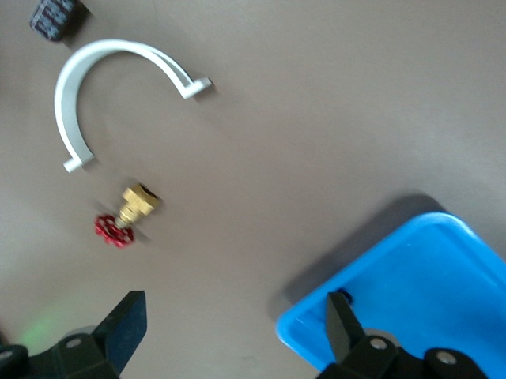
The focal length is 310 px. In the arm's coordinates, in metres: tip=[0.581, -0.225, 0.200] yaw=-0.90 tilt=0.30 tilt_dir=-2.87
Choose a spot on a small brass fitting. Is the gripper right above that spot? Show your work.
Small brass fitting: pixel (141, 200)
Spot straight below the gripper: (267, 183)
Error right in the image ≈ -0.146 m
Error up in the image ≈ -0.017 m
Image right, in the arm's axes = (cos(yaw), sin(yaw)) = (cos(-0.90), sin(-0.90)) = (0.622, -0.783)
Image up, in the arm's axes = (-sin(yaw), cos(yaw)) = (0.783, 0.622)
Move = error right · image right + error up · image up = -0.146 · (0.622, -0.783) + (-0.017) · (0.783, 0.622) = (-0.104, 0.104) m
New position = tip + move = (0.581, -0.225) + (-0.104, 0.104) = (0.477, -0.121) m
Length of the move = √((-0.104)² + 0.104²) = 0.147 m
Lined up (within 0.02 m)? 0.147 ≥ 0.02, so no
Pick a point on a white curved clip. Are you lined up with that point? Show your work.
White curved clip: pixel (81, 61)
Spot straight below the gripper: (267, 183)
Error right in the image ≈ -0.187 m
Error up in the image ≈ 0.136 m
Image right, in the arm's axes = (cos(yaw), sin(yaw)) = (cos(-0.90), sin(-0.90)) = (0.622, -0.783)
Image up, in the arm's axes = (-sin(yaw), cos(yaw)) = (0.783, 0.622)
Move = error right · image right + error up · image up = -0.187 · (0.622, -0.783) + 0.136 · (0.783, 0.622) = (-0.010, 0.231) m
New position = tip + move = (0.581, -0.225) + (-0.010, 0.231) = (0.571, 0.006) m
Length of the move = √((-0.010)² + 0.231²) = 0.231 m
Lined up (within 0.02 m)? 0.231 ≥ 0.02, so no
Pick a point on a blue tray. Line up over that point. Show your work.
Blue tray: pixel (428, 286)
Spot straight below the gripper: (267, 183)
Error right in the image ≈ 0.199 m
Error up in the image ≈ -0.131 m
Image right, in the arm's axes = (cos(yaw), sin(yaw)) = (cos(-0.90), sin(-0.90)) = (0.622, -0.783)
Image up, in the arm's axes = (-sin(yaw), cos(yaw)) = (0.783, 0.622)
Move = error right · image right + error up · image up = 0.199 · (0.622, -0.783) + (-0.131) · (0.783, 0.622) = (0.021, -0.237) m
New position = tip + move = (0.581, -0.225) + (0.021, -0.237) = (0.602, -0.462) m
Length of the move = √(0.021² + (-0.237)²) = 0.238 m
Lined up before moving (within 0.02 m)? 0.238 ≥ 0.02, so no
